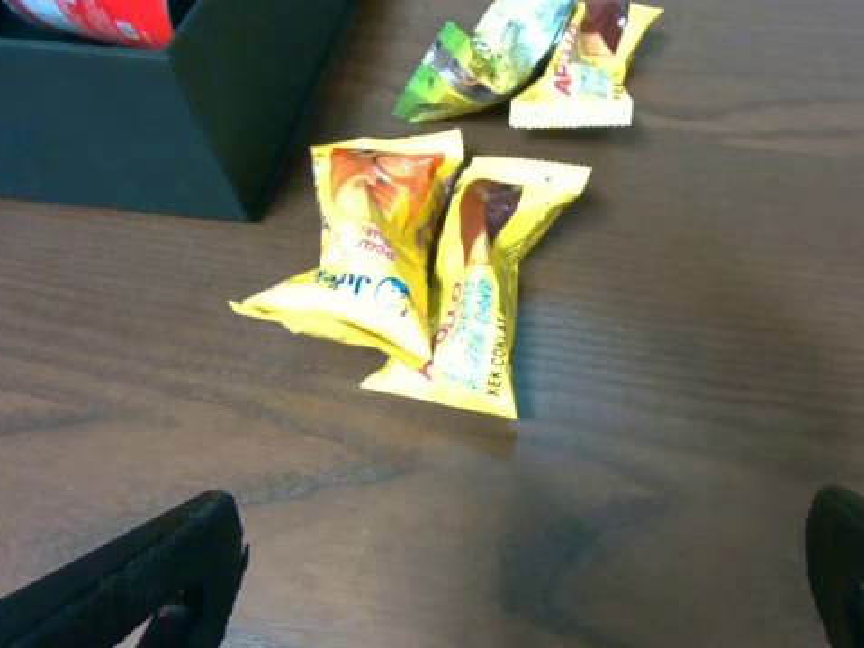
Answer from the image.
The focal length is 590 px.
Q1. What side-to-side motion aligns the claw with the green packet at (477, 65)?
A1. 18 mm to the left

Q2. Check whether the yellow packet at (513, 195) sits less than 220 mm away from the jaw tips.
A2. yes

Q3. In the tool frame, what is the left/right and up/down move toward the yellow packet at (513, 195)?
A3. 1 mm to the left, 23 mm up

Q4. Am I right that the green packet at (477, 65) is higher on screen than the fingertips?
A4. yes

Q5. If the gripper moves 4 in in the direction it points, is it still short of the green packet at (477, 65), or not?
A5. yes

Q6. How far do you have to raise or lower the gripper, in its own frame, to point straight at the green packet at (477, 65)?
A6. 67 mm up

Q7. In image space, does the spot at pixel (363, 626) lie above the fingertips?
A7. no

